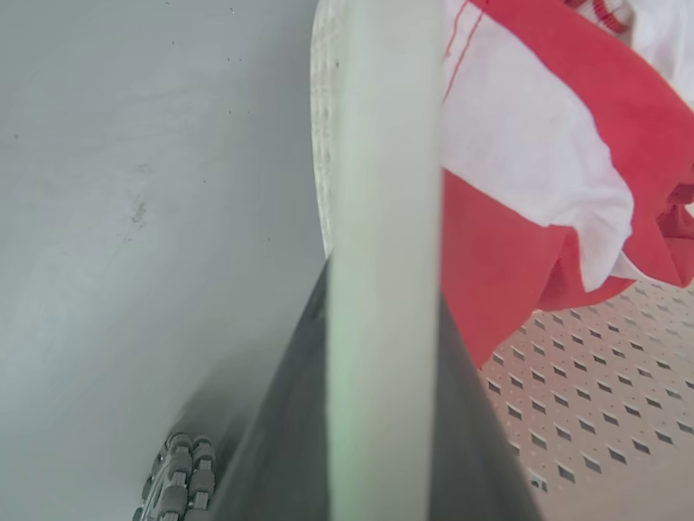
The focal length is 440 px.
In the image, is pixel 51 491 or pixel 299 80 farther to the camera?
pixel 51 491

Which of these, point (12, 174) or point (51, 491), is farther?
point (51, 491)

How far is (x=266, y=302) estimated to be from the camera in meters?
0.493

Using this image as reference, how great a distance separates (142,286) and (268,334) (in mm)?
137

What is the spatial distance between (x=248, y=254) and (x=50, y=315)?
0.192m

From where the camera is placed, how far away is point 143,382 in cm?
49.2

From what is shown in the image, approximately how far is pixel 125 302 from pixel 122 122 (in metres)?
0.173

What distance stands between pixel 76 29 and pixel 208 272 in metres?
0.246

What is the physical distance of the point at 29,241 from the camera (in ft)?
1.392

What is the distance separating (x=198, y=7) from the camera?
0.388m

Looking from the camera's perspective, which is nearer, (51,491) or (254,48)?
(254,48)

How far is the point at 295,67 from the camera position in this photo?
40.8cm

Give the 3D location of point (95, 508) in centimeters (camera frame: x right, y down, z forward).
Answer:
(-28.0, 27.6, 53.2)

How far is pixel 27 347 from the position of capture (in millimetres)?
457

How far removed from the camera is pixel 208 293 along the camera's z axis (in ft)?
1.554

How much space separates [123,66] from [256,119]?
122 mm

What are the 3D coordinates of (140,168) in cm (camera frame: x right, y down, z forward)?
(-18.9, -8.5, 41.8)

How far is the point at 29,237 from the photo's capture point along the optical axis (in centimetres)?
42.3

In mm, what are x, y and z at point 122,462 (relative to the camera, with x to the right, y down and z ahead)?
(-243, 219, 517)

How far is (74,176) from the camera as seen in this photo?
41.2 cm

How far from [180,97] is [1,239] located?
0.208 meters
